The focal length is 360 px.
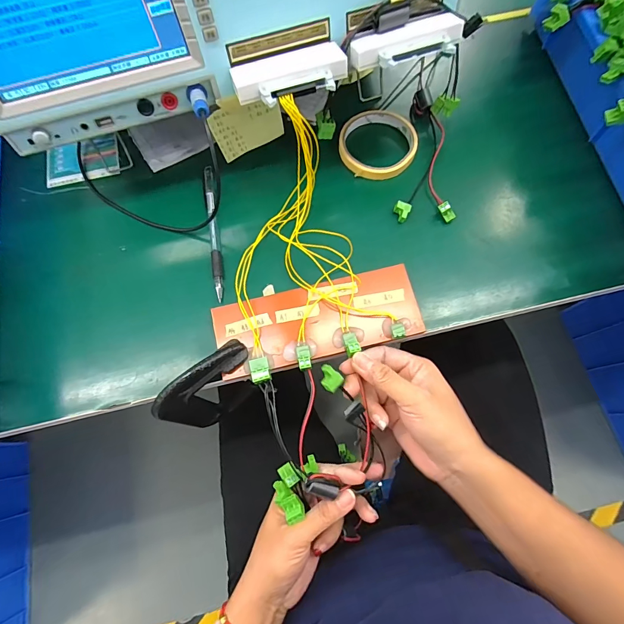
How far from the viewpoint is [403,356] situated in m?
0.339

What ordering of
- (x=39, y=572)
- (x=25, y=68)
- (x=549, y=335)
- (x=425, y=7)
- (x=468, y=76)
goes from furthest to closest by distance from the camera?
1. (x=549, y=335)
2. (x=39, y=572)
3. (x=468, y=76)
4. (x=425, y=7)
5. (x=25, y=68)

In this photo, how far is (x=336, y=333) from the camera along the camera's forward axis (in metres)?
0.344

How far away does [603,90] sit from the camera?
0.367 metres

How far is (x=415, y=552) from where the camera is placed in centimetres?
36.8

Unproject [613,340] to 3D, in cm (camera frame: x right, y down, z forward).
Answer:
(76.9, 7.2, 92.1)

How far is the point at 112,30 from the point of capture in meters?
0.274

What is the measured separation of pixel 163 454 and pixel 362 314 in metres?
0.954

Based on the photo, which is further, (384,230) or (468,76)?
(468,76)

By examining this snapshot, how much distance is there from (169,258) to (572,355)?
1179mm

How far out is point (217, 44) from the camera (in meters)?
0.298

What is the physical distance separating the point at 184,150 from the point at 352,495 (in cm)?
40.2

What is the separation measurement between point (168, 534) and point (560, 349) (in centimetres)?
128.2

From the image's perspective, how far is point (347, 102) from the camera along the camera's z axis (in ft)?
1.484

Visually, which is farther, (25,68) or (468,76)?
(468,76)

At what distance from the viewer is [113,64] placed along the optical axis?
28.9 cm

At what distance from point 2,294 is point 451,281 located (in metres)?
0.462

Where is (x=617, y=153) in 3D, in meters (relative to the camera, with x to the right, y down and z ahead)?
(0.312, -0.161, 0.368)

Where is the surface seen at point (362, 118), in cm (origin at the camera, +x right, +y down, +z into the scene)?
(6.0, -22.7, 42.4)

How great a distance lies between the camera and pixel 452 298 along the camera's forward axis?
36.3 centimetres

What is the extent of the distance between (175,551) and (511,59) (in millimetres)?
1311

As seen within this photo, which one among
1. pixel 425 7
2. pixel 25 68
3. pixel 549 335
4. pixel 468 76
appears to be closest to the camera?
pixel 25 68

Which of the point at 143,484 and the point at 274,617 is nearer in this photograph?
the point at 274,617
